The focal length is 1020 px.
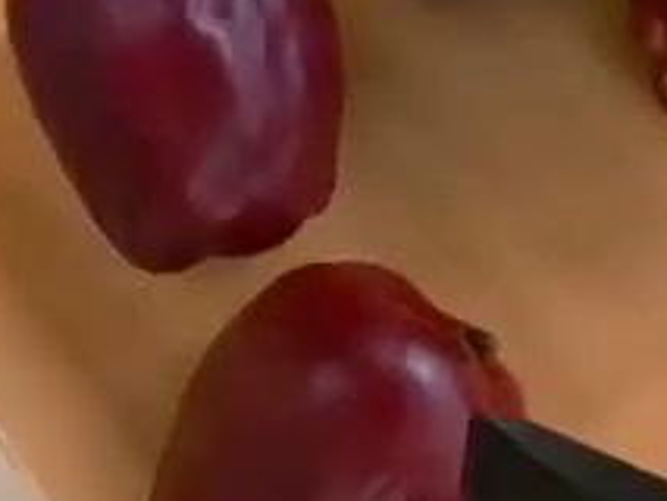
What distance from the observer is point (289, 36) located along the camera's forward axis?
20.7 centimetres

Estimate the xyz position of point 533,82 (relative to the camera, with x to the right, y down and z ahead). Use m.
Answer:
(0.047, -0.041, 0.265)

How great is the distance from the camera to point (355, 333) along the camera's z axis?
0.659ft

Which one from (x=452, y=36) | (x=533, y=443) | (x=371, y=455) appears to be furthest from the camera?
(x=452, y=36)

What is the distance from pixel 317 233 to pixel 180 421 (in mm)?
63

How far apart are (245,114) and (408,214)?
72 mm

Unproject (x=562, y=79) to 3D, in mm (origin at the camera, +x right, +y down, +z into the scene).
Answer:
(53, -41, 265)

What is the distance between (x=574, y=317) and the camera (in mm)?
265

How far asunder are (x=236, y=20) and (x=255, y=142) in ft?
0.080

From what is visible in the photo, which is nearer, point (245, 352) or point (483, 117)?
point (245, 352)

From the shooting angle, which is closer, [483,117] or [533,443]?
[533,443]

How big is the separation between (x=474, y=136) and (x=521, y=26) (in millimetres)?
29

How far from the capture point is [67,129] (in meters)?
0.208

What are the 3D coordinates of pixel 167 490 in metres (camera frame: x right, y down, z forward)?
(-0.037, 0.053, 0.221)

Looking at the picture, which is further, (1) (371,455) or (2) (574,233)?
(2) (574,233)

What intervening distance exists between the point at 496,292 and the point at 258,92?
91 mm

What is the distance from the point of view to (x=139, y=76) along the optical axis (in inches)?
7.72

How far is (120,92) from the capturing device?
197mm

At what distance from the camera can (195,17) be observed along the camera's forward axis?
0.194 metres

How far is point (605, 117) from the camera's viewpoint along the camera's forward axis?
26.6 cm

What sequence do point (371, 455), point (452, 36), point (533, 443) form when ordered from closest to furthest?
point (533, 443)
point (371, 455)
point (452, 36)

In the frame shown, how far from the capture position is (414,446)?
197mm

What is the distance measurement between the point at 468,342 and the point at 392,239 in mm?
50
